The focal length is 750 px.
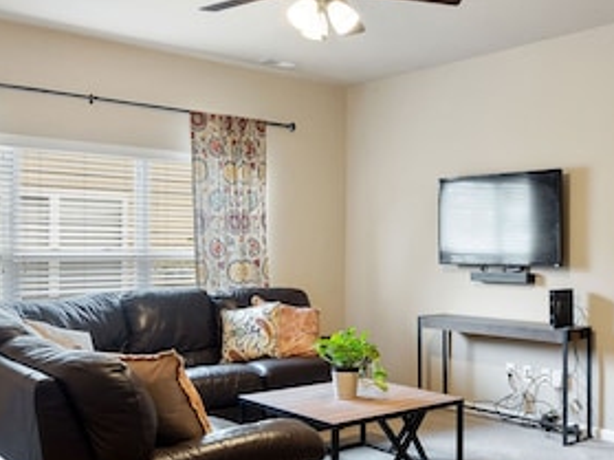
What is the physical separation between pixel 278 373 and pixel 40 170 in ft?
6.82

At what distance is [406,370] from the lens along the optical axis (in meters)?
6.13

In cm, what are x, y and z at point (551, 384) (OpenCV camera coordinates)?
(166, 105, 486)

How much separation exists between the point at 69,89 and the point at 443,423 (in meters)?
3.44

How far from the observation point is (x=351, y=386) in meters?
3.91

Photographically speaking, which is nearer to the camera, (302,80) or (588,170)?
(588,170)

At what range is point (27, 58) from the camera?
5263mm

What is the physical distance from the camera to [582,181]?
472 cm

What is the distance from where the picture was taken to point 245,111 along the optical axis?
6.18 m

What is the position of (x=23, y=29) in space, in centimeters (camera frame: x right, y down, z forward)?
(-179, -129, 525)

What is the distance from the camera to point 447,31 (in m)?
4.90

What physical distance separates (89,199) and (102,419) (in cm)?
321

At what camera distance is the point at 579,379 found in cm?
471

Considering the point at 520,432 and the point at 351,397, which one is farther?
the point at 520,432

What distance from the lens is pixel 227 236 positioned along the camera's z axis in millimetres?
5986

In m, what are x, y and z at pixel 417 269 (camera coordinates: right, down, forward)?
(0.91, 0.32, 6.01)

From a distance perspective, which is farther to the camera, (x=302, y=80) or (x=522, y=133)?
(x=302, y=80)

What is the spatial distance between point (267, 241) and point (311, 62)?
148cm

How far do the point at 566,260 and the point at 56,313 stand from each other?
3268 millimetres

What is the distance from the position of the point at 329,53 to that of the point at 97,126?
1710 millimetres

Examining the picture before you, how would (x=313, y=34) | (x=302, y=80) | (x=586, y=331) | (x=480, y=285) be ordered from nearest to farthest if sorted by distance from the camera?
(x=313, y=34) → (x=586, y=331) → (x=480, y=285) → (x=302, y=80)

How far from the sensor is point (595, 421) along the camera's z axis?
15.1ft

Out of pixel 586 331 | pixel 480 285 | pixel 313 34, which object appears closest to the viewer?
pixel 313 34
